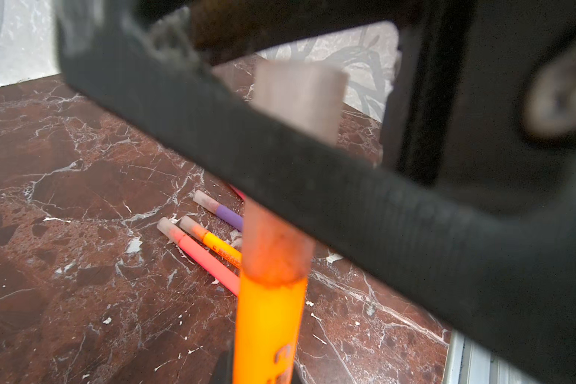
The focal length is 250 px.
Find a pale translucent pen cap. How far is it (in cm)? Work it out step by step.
Pixel: (191, 226)
Edge pixels: (180, 219), (204, 235)
Size in pixels = sqrt((204 - 180)^2 + (235 - 219)^2) = 29 px
Physical size ≈ 3.5 cm
Distance from the camera = focal length * physical size / size in pixels = 250 * 3.5 / 29 = 30.2 cm
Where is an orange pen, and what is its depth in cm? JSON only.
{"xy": [211, 240], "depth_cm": 29.0}
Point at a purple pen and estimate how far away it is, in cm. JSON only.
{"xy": [203, 199], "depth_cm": 32.9}
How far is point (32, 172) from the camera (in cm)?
31.2
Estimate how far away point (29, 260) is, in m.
0.250
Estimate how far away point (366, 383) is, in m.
0.241
